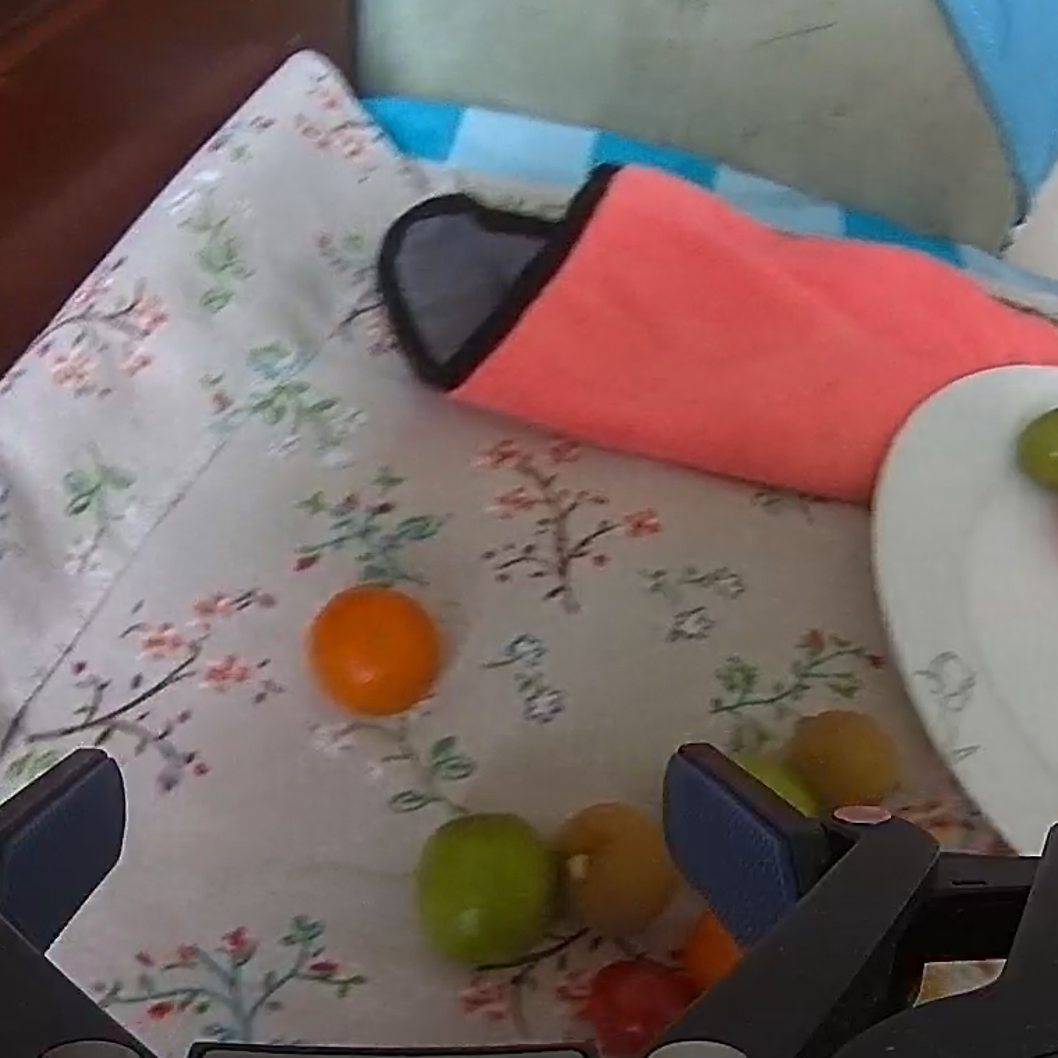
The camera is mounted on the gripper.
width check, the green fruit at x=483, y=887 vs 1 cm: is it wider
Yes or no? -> Yes.
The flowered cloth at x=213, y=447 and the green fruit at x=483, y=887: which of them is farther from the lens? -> The flowered cloth lies farther out.
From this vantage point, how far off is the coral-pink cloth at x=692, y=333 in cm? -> Depth: 30.2 cm.
